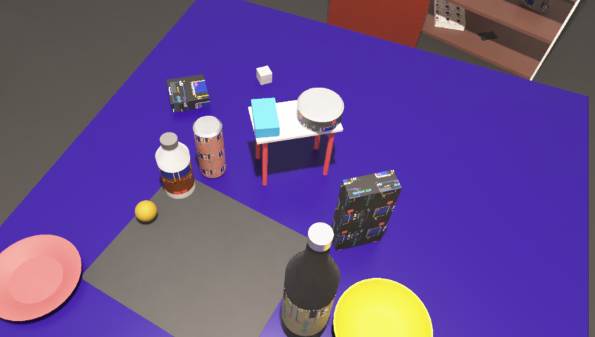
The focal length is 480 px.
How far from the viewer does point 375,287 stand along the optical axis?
0.824m

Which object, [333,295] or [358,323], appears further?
[358,323]

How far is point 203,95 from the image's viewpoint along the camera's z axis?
1069 mm

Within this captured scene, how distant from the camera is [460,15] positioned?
2.312 metres

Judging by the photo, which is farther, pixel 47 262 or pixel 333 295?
pixel 47 262

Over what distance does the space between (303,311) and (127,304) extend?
1.065ft

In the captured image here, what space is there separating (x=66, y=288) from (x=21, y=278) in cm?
8.6

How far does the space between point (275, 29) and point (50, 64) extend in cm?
122.6

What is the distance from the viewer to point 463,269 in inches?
34.88

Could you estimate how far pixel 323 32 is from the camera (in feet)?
4.171

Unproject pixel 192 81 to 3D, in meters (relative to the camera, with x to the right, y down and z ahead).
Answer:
(-0.238, -0.196, 1.093)

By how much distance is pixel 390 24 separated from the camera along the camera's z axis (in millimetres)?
1957

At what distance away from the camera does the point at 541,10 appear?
2.062 metres

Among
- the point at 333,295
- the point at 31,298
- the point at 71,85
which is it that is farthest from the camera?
the point at 71,85

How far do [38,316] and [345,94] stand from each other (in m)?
0.764

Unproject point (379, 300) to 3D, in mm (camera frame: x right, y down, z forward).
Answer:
(142, 226, 829)

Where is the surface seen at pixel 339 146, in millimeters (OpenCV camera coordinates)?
(90, -48, 1043)

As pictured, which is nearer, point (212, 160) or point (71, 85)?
point (212, 160)

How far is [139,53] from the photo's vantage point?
2082 mm

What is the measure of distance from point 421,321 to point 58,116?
1.597 meters

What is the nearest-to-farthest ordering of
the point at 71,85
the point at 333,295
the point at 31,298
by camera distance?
the point at 333,295 < the point at 31,298 < the point at 71,85

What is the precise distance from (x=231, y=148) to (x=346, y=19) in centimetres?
119.6

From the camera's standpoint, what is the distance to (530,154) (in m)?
1.062
